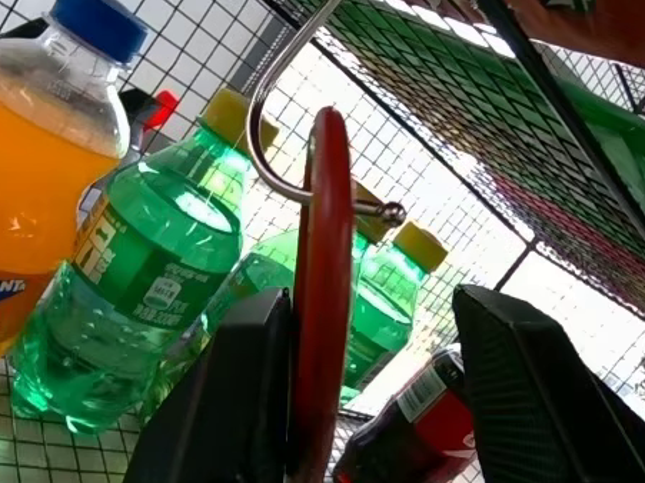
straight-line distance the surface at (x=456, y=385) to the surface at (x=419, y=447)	0.045 meters
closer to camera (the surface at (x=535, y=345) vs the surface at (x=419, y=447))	the surface at (x=535, y=345)
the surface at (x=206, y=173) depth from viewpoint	0.230 meters
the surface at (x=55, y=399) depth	0.232 meters
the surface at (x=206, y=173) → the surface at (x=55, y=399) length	0.114 meters
